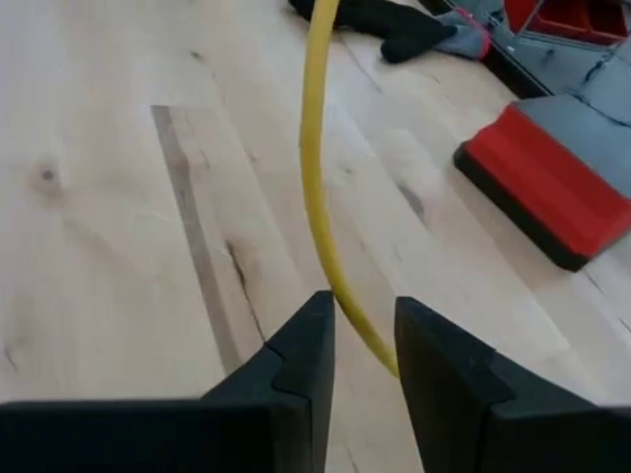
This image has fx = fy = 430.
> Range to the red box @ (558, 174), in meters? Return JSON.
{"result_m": 0.254}
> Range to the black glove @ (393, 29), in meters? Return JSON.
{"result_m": 0.406}
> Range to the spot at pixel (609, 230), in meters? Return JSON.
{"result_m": 0.246}
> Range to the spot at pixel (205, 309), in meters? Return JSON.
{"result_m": 0.169}
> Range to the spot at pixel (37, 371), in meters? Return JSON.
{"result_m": 0.137}
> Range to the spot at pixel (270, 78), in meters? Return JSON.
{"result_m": 0.298}
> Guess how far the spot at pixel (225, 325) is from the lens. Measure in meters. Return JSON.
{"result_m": 0.167}
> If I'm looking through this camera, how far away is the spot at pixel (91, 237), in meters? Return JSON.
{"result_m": 0.174}
